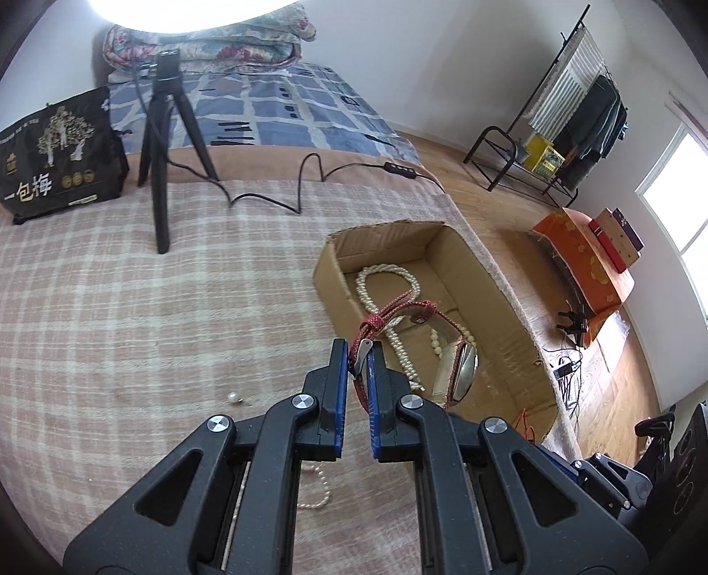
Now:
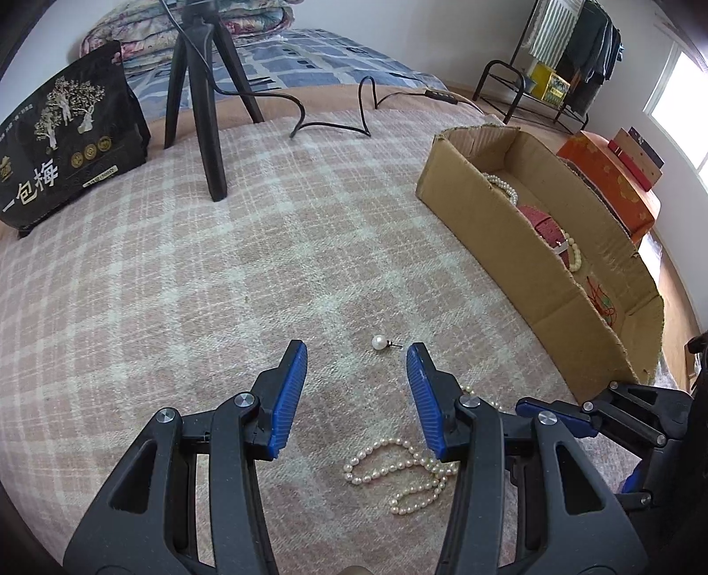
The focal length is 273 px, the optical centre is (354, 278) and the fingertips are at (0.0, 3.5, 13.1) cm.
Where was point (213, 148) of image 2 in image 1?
[161, 209]
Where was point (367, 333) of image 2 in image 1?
[228, 388]
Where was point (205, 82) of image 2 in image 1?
[160, 152]
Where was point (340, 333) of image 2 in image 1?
[209, 384]
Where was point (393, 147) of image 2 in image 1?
[317, 227]
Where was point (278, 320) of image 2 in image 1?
[173, 363]
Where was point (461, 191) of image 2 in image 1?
[334, 293]
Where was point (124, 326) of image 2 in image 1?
[79, 336]
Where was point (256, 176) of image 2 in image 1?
[192, 239]
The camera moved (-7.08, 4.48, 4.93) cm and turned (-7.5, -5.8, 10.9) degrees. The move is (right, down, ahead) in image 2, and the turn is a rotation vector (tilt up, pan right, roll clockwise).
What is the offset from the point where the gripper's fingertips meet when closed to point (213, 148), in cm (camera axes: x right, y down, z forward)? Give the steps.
Match in image 1: (161, 209)
Lens distortion: too large to triangulate
Estimated depth ~ 18.1 cm
Right of the camera ~ -11.4 cm
Down from the camera ~ -10.5 cm
Offset = (right, down, depth) - fingertips = (-11.4, -10.5, 18.1) - (0.0, 3.5, 13.1) = (-11.4, -14.0, 5.0) cm
Between the fingers? no
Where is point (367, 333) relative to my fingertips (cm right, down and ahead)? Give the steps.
Match in image 1: (228, 388)
Lens distortion: too large to triangulate
Estimated depth ~ 15.4 cm
Right of the camera = (x - centre x) * depth / focal length = (367 - 354) * 15.4 / 273 = 0.7 cm
Down from the camera = (y - centre y) * depth / focal length = (333 - 278) * 15.4 / 273 = 3.1 cm
Offset = (right, down, depth) - fingertips = (0.7, 3.1, 15.4) - (0.0, 3.5, 13.1) = (0.7, -0.4, 2.3) cm
Between the fingers? no
